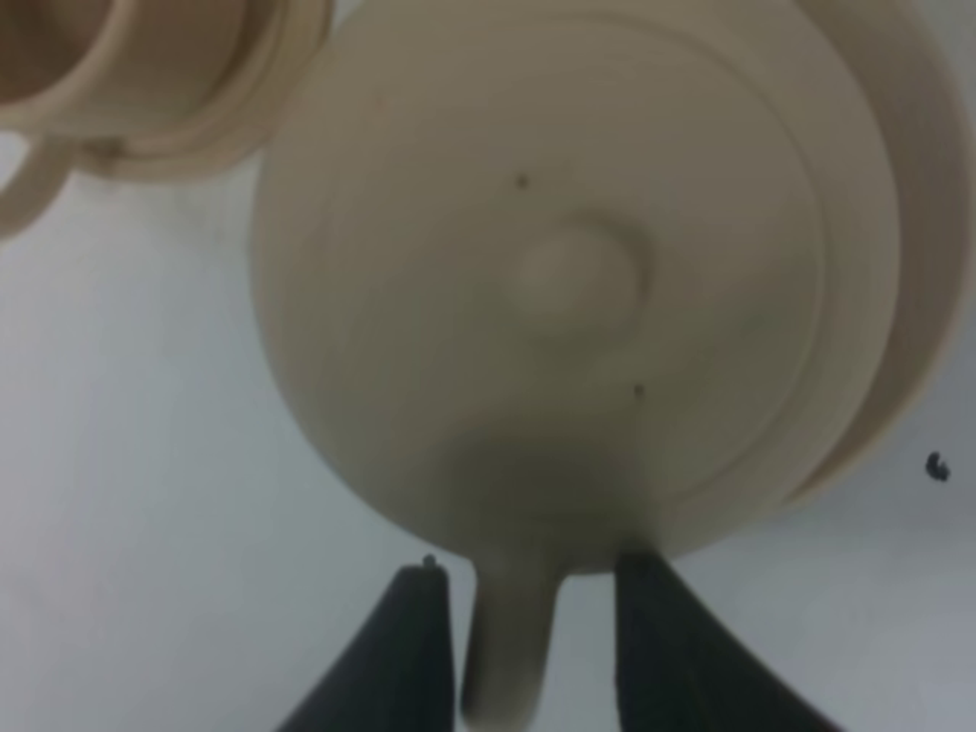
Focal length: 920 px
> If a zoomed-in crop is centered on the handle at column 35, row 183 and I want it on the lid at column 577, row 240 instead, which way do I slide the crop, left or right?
right
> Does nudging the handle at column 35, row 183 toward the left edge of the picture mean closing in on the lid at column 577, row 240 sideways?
no
